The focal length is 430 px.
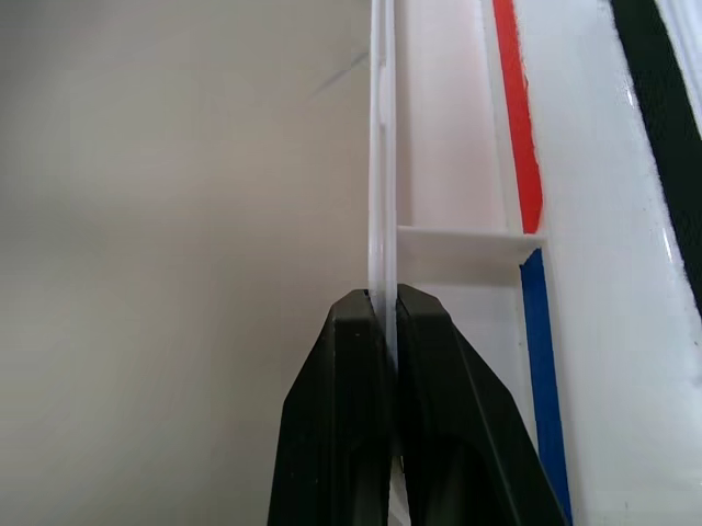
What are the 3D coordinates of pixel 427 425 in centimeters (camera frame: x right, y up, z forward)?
(1.2, -2.3, 6.1)

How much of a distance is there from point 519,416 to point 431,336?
0.018 meters

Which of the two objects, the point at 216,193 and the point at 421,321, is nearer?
the point at 421,321

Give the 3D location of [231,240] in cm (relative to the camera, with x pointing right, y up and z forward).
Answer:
(-3.9, 0.8, 15.0)

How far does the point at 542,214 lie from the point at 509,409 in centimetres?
7.4

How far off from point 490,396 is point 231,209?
4.52 inches

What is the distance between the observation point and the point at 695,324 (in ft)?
0.305

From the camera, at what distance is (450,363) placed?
6.7 cm

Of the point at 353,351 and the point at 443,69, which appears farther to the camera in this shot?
the point at 443,69

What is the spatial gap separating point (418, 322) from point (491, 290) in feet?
0.164

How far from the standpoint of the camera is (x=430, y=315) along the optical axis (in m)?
0.076

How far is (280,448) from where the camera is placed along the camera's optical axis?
6.0cm

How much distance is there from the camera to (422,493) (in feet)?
0.213

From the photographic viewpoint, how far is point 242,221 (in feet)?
0.500

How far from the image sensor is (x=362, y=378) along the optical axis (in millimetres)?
64

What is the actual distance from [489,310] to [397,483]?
54 mm

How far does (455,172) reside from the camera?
0.135m

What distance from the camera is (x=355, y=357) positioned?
0.067m

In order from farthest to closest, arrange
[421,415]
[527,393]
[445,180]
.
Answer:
[445,180] → [527,393] → [421,415]

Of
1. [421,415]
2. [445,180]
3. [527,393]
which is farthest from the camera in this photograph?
[445,180]

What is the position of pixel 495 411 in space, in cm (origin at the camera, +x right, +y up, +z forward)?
(2.2, -2.1, 6.2)

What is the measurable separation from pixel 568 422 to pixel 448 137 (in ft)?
0.297

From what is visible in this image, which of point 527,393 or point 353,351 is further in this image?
point 527,393
